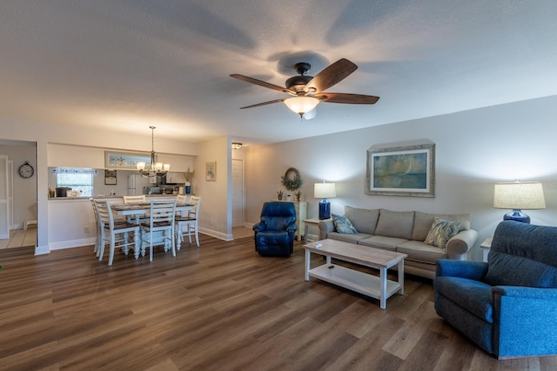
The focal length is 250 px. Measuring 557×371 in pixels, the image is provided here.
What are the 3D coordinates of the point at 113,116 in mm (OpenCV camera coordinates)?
(-2601, -1092, 4051)

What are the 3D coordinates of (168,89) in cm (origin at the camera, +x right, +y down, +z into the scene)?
(-126, -109, 291)

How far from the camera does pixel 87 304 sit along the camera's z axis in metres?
2.72

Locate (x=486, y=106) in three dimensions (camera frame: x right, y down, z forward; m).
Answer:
(2.95, -1.12, 3.49)

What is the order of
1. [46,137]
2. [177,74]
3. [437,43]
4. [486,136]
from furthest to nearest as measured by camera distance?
[46,137] → [486,136] → [177,74] → [437,43]

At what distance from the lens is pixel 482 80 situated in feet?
8.60

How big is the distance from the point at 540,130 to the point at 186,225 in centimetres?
668

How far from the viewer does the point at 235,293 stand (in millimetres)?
2982

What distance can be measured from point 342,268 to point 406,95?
2419 millimetres

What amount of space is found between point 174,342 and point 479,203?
4.18 metres

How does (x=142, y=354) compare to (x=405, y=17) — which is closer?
(x=405, y=17)

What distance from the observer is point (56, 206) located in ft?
16.2

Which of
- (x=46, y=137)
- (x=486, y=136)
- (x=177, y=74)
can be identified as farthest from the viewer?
(x=46, y=137)

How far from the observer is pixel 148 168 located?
5118mm

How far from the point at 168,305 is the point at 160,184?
4.75 meters

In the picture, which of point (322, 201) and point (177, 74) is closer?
point (177, 74)

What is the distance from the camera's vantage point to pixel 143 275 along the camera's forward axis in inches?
140

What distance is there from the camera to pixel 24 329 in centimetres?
228

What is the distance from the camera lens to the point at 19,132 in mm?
4307

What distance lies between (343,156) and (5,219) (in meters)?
7.83

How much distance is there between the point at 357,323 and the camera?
7.71ft

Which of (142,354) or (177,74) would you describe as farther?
(177,74)

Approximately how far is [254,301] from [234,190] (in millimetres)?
4715
